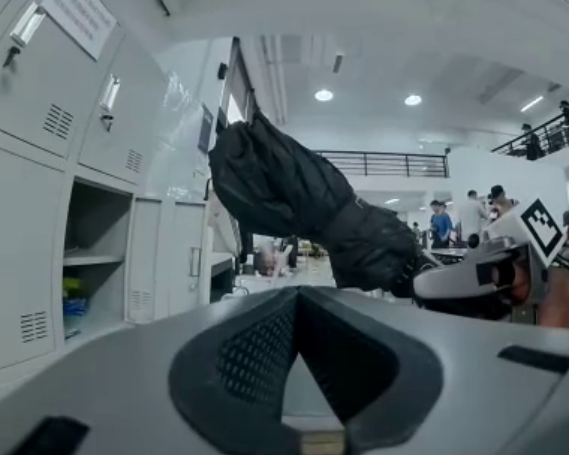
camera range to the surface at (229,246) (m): 2.3
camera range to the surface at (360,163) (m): 6.2
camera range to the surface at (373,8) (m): 1.0
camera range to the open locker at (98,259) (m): 0.6
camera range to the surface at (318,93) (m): 5.1
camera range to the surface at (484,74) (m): 3.4
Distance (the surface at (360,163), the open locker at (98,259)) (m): 6.5
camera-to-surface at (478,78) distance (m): 3.6
